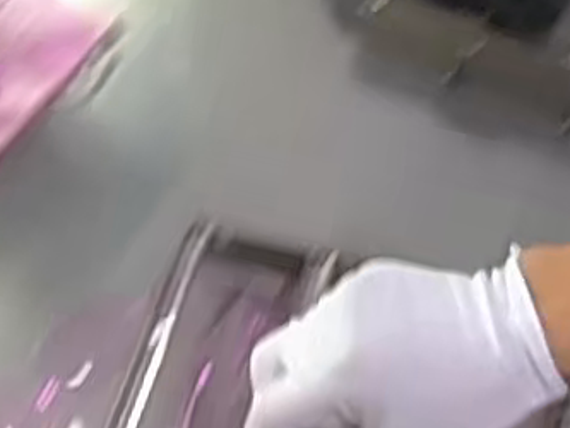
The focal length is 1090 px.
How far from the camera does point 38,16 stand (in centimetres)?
80.9

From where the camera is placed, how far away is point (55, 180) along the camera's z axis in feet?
3.07

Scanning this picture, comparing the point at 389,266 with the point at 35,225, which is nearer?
the point at 389,266

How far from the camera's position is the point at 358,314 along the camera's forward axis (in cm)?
46.1

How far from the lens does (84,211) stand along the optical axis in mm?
945

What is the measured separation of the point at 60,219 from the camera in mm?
937

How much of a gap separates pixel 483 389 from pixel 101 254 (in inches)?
21.91

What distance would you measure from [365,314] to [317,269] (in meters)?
0.17

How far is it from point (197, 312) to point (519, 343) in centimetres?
26.0

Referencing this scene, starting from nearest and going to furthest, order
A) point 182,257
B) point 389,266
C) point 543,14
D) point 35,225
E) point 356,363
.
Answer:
point 356,363, point 389,266, point 182,257, point 543,14, point 35,225

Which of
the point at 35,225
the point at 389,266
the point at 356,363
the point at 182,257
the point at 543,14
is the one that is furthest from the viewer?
the point at 35,225

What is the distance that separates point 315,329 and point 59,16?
433 millimetres

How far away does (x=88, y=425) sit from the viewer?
564mm

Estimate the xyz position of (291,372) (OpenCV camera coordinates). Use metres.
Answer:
(0.003, 0.066, 0.464)

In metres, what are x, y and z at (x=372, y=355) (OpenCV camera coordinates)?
(0.036, 0.057, 0.446)

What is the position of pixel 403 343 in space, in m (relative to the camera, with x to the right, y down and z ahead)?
(0.048, 0.053, 0.449)

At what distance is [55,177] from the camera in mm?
935

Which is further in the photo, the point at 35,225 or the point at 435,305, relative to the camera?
the point at 35,225

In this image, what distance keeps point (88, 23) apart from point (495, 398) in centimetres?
47.6

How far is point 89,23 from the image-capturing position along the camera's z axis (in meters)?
0.80

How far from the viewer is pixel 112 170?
3.129 feet

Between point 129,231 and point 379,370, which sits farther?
point 129,231

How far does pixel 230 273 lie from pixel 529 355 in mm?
265
